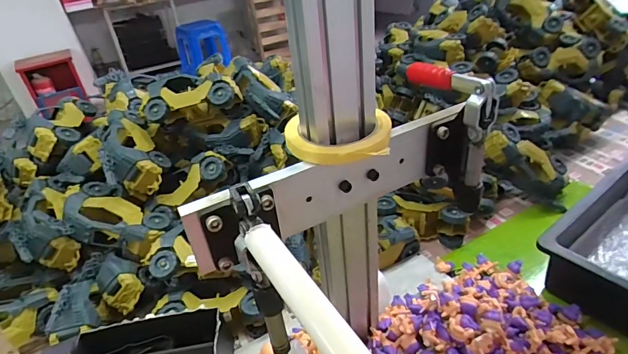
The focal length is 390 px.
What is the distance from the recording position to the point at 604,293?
469 mm

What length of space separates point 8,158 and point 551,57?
1008mm

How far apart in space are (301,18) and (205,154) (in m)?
0.416

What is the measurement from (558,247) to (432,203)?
0.652ft

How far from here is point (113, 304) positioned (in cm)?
54.8

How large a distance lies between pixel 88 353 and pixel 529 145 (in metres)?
0.716

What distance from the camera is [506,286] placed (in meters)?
0.538

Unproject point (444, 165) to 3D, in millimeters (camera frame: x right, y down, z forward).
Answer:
(130, -12, 388)

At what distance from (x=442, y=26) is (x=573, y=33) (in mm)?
272

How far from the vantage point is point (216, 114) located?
670 mm

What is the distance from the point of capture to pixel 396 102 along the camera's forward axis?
0.802m

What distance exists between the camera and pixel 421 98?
0.755 meters

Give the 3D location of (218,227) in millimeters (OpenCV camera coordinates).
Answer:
(-69, 37, 280)

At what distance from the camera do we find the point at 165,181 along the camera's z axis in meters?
0.645

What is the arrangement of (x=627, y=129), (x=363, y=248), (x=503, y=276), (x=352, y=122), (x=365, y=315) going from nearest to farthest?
1. (x=352, y=122)
2. (x=363, y=248)
3. (x=365, y=315)
4. (x=503, y=276)
5. (x=627, y=129)

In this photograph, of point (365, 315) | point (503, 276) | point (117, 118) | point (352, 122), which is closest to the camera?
point (352, 122)

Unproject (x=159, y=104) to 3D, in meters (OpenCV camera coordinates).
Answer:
(-0.251, -0.118, 0.636)

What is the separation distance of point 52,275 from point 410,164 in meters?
0.563

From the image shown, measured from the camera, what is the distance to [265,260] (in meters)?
0.241

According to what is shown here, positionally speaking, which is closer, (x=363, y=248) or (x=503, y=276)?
(x=363, y=248)

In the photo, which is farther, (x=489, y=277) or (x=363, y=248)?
(x=489, y=277)

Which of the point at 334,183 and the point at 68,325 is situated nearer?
the point at 334,183

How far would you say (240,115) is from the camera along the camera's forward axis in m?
0.668
